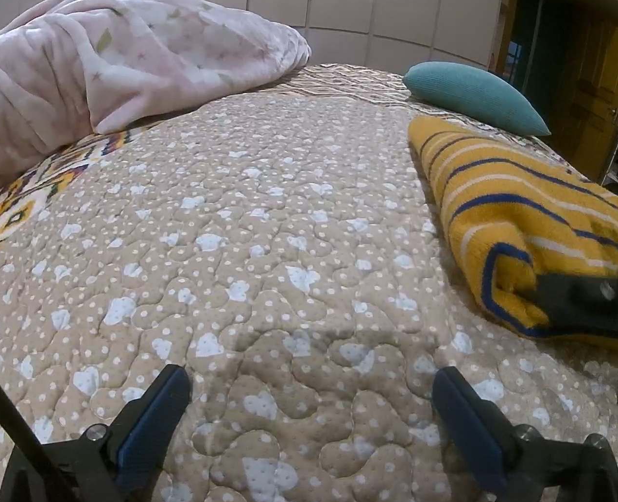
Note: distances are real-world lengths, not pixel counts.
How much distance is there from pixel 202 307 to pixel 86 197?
17.4 cm

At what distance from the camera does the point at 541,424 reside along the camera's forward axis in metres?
0.085

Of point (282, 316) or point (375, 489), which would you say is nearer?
point (375, 489)

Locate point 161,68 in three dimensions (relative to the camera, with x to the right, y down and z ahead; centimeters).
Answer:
(-22.7, -29.0, 36.2)

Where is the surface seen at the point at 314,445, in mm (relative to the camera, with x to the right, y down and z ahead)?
(2, 64, 85)

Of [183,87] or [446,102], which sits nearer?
[183,87]

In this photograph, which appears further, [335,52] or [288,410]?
[335,52]

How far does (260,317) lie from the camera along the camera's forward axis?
12.7cm

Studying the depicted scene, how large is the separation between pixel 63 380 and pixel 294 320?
0.107 metres

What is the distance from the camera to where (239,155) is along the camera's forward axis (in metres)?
0.267

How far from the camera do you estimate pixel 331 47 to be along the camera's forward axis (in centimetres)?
177.2

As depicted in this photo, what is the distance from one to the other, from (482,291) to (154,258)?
0.563 feet

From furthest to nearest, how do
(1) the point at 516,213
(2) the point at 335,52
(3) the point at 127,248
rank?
(2) the point at 335,52, (3) the point at 127,248, (1) the point at 516,213

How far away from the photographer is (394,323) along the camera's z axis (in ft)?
0.428

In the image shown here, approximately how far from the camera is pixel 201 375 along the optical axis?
101 millimetres

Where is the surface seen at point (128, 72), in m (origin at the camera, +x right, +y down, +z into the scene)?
(-0.262, -0.270, 0.323)

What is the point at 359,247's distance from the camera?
173 mm

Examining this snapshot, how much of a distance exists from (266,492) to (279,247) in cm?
12.2

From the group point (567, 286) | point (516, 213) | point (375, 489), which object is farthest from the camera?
point (516, 213)

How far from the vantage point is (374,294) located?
0.143 metres

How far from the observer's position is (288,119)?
0.381 metres

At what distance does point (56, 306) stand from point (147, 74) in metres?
0.391

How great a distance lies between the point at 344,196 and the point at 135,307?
0.157 meters
